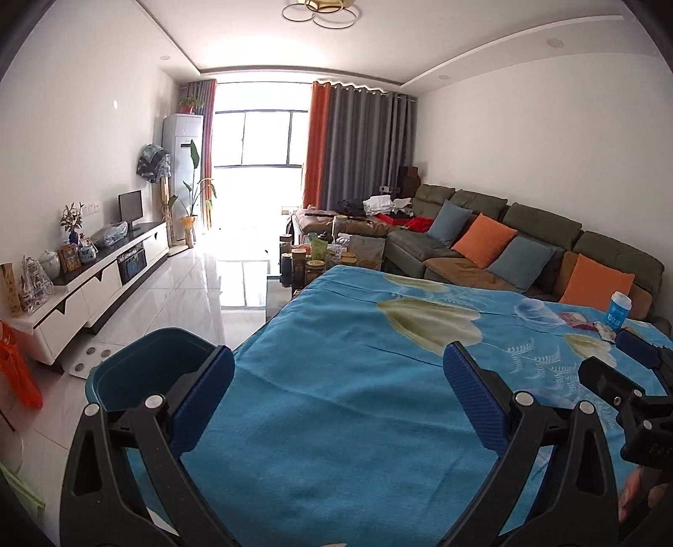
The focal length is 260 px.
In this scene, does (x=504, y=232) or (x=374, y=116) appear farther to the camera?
(x=374, y=116)

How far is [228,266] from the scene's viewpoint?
2340 millimetres

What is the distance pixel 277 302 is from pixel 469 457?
37.34 inches

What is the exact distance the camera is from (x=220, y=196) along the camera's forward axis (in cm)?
348.5

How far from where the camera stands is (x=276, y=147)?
3369mm

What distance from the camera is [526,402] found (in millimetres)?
60

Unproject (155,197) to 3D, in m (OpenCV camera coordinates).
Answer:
(-2.144, -0.862, 2.363)

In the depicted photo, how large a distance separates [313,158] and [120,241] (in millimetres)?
2575

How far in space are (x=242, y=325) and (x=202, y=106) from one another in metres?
3.00

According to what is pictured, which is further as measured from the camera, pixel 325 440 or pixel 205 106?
pixel 205 106

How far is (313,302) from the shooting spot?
1.219 feet

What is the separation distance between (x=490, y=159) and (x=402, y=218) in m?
1.13

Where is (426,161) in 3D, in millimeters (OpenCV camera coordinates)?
(1165, -1465, 3116)

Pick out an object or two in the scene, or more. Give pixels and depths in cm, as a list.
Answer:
- teal bin (139, 374): 29.9 cm

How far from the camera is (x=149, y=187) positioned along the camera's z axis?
2272 millimetres

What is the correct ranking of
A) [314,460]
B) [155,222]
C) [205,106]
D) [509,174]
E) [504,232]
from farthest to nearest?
[205,106], [155,222], [509,174], [504,232], [314,460]

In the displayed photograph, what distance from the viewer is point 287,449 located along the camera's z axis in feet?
0.51

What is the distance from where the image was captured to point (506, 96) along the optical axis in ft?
5.21
